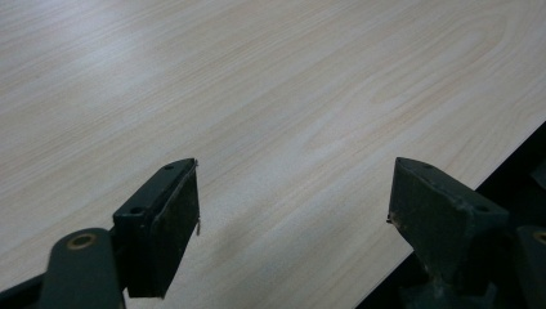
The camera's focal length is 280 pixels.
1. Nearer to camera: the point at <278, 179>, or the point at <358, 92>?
The point at <278, 179>.
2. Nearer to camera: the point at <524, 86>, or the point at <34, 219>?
The point at <34, 219>.
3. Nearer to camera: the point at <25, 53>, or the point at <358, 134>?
The point at <358, 134>.
